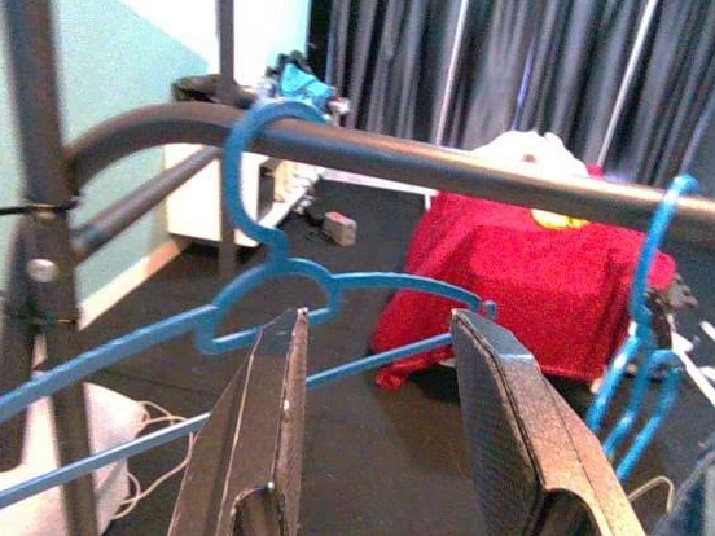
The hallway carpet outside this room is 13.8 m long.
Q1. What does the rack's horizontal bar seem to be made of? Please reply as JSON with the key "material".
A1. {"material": "metal"}

Q2. please estimate depth for pixel column 292, row 440
A2. 3.0 inches.

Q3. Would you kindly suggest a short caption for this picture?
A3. A robot gripper reaches towards a hanger on a clothes rack.

Q4. From the camera's point of view, is pixel column 279, row 417 or the rail located at column 441, row 170 farther away?
A4. The rail located at column 441, row 170.

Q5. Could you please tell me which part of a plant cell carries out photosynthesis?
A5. The chloroplast

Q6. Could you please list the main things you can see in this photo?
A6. The photo shows blue hangers on a metal clothes rack, gripper jaws, a red cloth draped over something, dark curtains, a white cabinet and a dark floor.

Q7. What distance is there between the rail located at column 441, row 170 and pixel column 279, row 417?
A7. 5.9 inches.

Q8. Camera distance of pixel column 267, row 474?
A8. 2.7 inches.

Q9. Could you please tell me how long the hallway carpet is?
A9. The hallway carpet is 13.8 m long.

